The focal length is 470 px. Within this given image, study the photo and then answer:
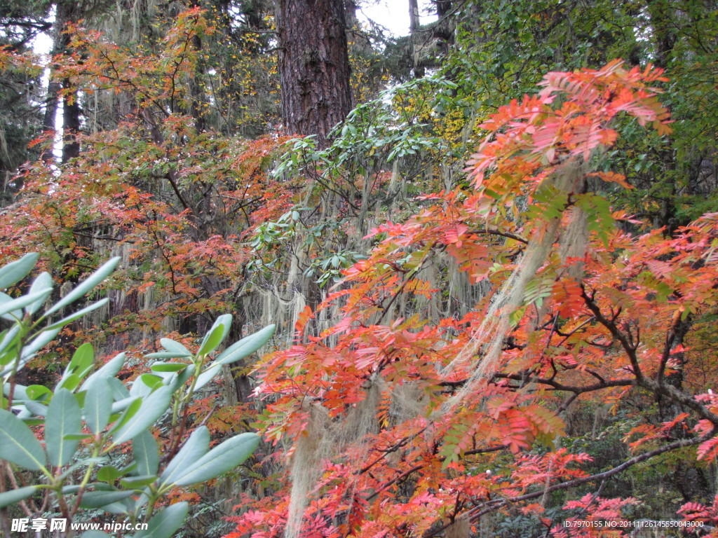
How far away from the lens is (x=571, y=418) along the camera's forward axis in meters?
6.01

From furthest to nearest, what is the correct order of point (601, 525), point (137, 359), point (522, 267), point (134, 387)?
point (137, 359) → point (601, 525) → point (522, 267) → point (134, 387)

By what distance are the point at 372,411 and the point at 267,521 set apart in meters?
0.96

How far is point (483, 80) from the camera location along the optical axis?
4133 millimetres

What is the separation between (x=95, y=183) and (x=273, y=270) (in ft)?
6.54

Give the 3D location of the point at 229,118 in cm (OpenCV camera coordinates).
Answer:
(-219, -254, 789)

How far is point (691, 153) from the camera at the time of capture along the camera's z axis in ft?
12.8

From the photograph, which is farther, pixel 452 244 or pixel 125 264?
pixel 125 264

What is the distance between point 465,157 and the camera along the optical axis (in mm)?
3023

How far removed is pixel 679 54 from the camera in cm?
377

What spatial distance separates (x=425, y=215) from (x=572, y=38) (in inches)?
161

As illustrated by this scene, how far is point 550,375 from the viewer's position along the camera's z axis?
81.9 inches

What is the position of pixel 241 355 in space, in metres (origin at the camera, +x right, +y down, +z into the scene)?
(-0.19, 0.14, 0.74)

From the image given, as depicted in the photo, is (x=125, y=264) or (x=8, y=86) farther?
(x=8, y=86)

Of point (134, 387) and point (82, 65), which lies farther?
point (82, 65)

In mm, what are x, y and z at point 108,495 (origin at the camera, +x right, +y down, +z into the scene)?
(-323, 292, 601)

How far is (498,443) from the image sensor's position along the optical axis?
6.21 ft

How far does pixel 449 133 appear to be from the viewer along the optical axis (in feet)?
15.7

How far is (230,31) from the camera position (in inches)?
305

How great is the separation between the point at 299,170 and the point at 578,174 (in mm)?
2387

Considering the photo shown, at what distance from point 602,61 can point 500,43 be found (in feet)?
5.83

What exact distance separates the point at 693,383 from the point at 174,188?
5.10 meters

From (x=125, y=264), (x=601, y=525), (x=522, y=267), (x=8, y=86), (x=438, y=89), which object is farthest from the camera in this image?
(x=8, y=86)
